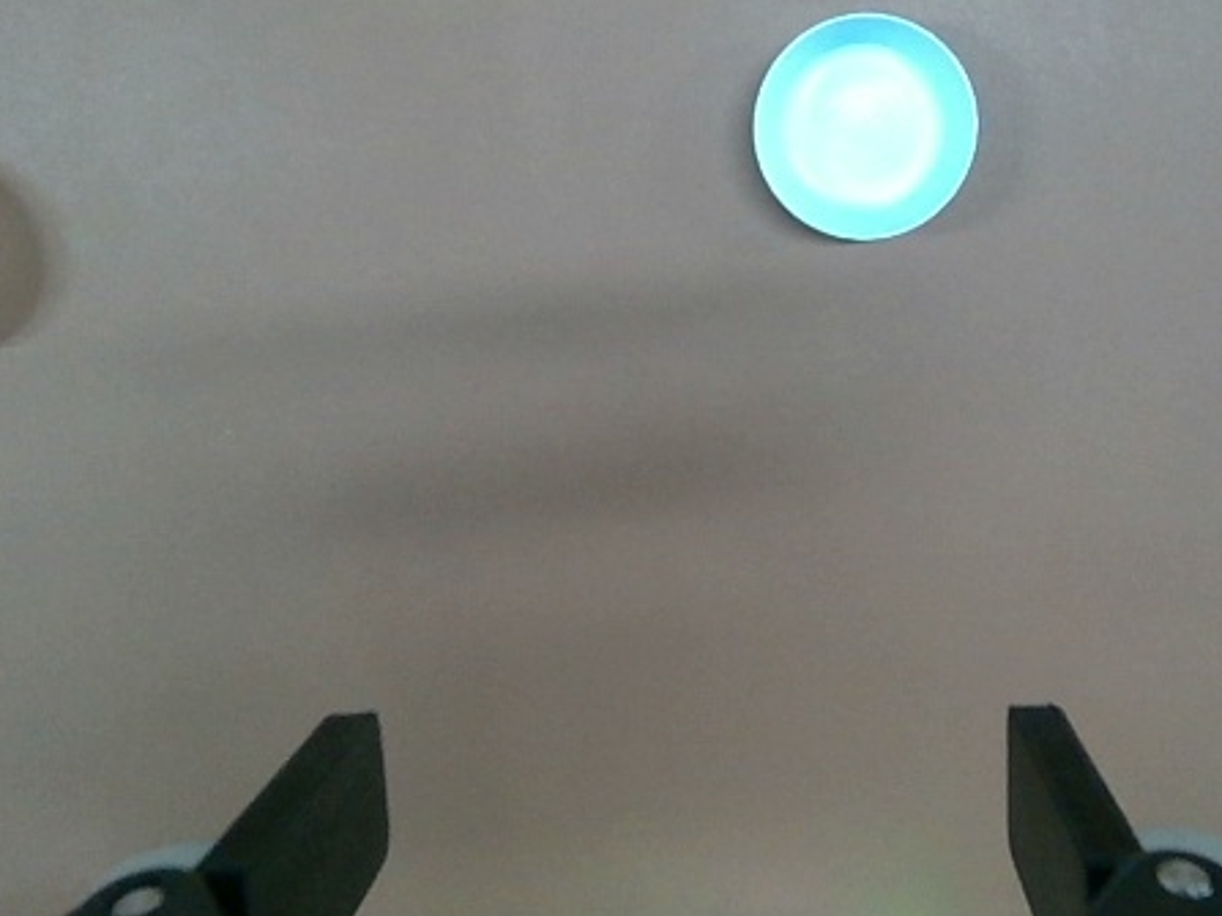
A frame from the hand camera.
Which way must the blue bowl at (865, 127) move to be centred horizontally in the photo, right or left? Left.
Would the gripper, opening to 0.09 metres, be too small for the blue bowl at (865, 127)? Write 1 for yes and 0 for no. 1
